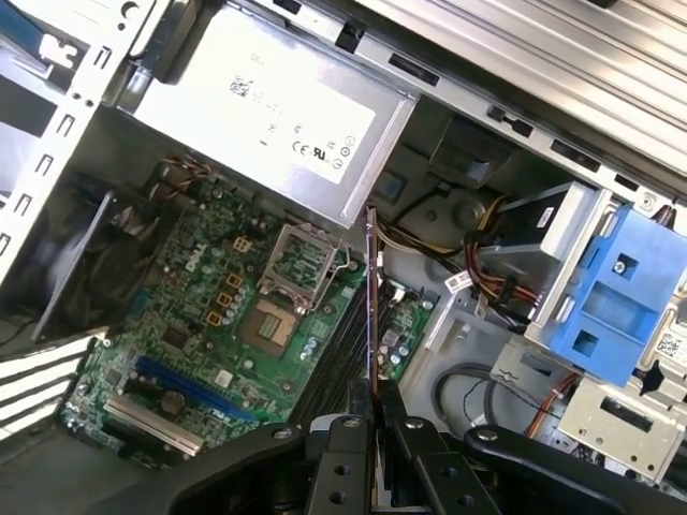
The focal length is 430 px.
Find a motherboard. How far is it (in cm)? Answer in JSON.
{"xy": [247, 297], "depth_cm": 36.2}
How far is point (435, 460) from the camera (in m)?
0.093
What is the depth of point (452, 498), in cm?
7.8
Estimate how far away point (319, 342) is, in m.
0.363
